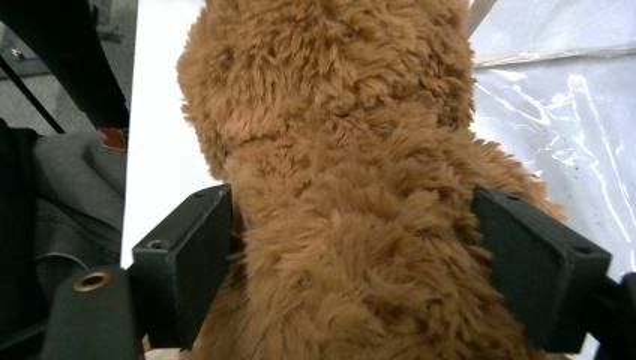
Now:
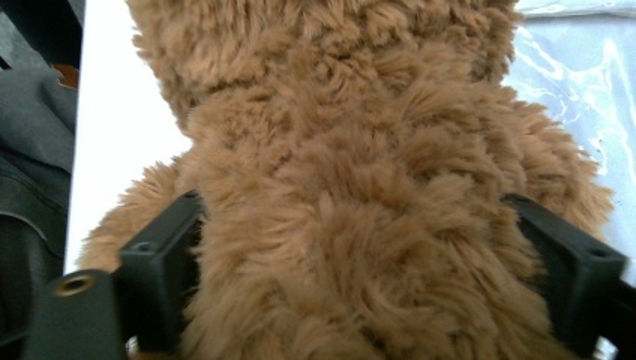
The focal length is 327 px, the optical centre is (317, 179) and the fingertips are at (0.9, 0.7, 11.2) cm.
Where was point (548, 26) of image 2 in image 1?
[526, 70]
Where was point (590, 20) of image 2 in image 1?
[561, 63]
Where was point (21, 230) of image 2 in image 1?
[73, 268]
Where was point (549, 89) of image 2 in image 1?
[528, 125]
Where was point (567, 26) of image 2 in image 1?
[542, 69]
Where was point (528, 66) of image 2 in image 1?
[509, 107]
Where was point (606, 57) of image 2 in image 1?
[577, 94]
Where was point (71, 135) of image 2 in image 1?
[112, 189]
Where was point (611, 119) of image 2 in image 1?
[581, 147]
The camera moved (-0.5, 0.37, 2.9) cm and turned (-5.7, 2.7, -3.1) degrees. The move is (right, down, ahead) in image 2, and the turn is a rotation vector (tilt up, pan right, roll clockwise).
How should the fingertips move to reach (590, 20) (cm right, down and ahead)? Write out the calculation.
Match in image 1: (561, 63)
Lens distortion: small
Without the rotation = (561, 63) rotated by (5.7, -2.7, 3.1) degrees = (553, 43)
Disparity in x = 553 − 590 = -37 px
Pixels from centre = 553 − 317 = 236 px
Depth = (focal length × move right − pixels from centre × move ahead) / disparity = (327 × (-0.5) − 236 × 2.9) / (-37) = (-163.5 − 684.4) / (-37) = -847.9 / (-37) = 22.9 cm
Right of the camera ≈ 19.2 cm
Down from the camera ≈ -11.3 cm
Offset = (right, down, depth) − fingertips = (19.2, -11.3, 22.9) − (0.9, 0.7, 11.2) = (18.3, -12.0, 11.7) cm
Would the fingertips close on that exact spot? no
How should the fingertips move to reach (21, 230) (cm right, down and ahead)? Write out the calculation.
Match in image 1: (73, 268)
Lens distortion: small
Without the rotation = (73, 268) rotated by (5.7, -2.7, 3.1) degrees = (50, 223)
Disparity in x = 50 − 21 = 29 px
Pixels from centre = 50 − 317 = -267 px
Depth = (focal length × move right − pixels from centre × move ahead) / disparity = (327 × (-0.5) − (-267) × 2.9) / 29 = (-163.5 − (-774.3)) / 29 = 610.8 / 29 = 21.1 cm
Right of the camera ≈ -19.3 cm
Down from the camera ≈ 3.3 cm
Offset = (right, down, depth) − fingertips = (-19.3, 3.3, 21.1) − (0.9, 0.7, 11.2) = (-20.2, 2.6, 9.9) cm
Would the fingertips close on that exact spot? no
